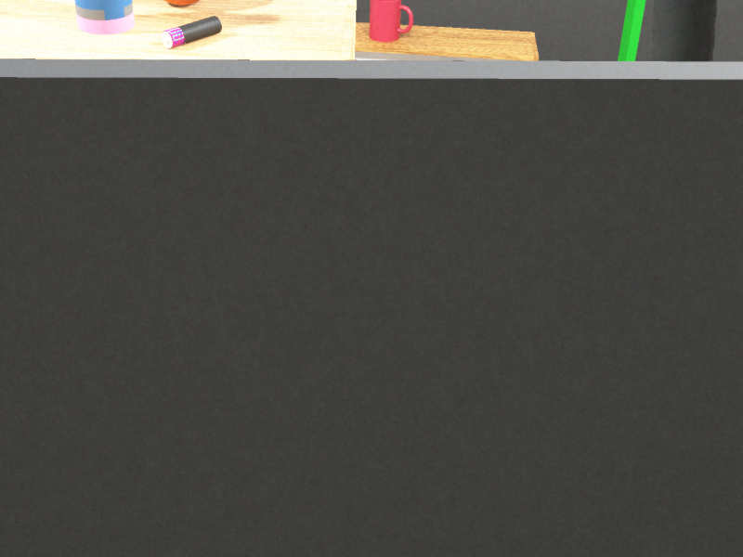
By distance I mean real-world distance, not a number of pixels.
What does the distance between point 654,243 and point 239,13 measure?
77.1 cm

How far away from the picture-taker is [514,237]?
0.48 meters

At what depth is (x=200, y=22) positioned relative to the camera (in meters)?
1.08

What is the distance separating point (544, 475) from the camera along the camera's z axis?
56.3 centimetres

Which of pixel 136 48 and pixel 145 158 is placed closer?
pixel 145 158

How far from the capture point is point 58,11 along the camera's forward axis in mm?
1142

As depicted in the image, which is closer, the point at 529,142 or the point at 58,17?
the point at 529,142

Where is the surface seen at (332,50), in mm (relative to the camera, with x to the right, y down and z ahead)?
(-40, -229, 1073)

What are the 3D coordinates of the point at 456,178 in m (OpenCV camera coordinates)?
(0.037, -0.043, 0.463)

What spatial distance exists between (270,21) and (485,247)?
0.72 meters

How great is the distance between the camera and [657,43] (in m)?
0.90

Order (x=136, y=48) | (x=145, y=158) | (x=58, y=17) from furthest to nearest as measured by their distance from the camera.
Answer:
(x=58, y=17) > (x=136, y=48) > (x=145, y=158)

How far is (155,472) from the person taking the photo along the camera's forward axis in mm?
540

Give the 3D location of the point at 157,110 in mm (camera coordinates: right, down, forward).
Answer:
(-87, -68, 435)

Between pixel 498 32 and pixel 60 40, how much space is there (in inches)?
65.54

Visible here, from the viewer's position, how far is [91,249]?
1.534 feet

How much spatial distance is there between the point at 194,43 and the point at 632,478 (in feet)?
2.27

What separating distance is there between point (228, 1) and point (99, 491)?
0.77m

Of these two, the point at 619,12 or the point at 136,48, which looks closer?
the point at 136,48

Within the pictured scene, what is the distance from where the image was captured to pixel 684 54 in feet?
2.91

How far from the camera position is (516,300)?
1.641 feet

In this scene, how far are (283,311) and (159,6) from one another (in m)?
0.77

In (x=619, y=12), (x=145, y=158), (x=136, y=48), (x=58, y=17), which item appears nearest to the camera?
(x=145, y=158)
